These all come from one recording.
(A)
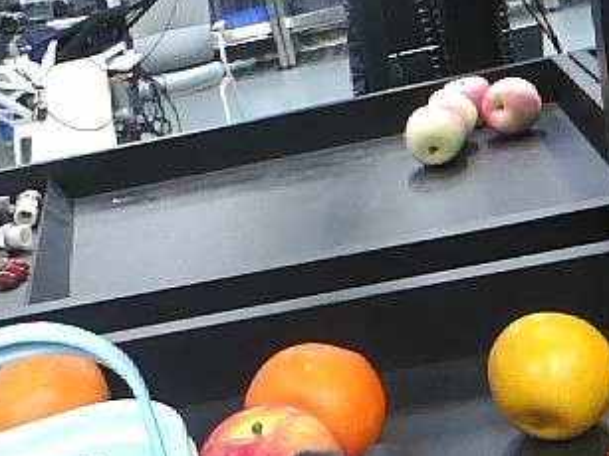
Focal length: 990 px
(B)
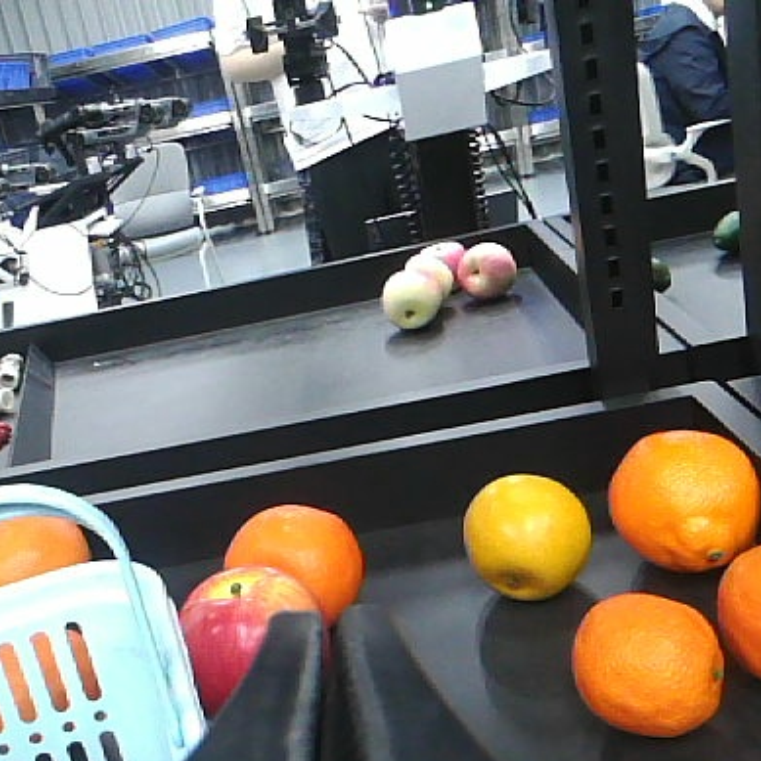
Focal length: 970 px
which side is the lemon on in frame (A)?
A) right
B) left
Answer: A) right
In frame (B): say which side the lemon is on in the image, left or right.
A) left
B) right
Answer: B) right
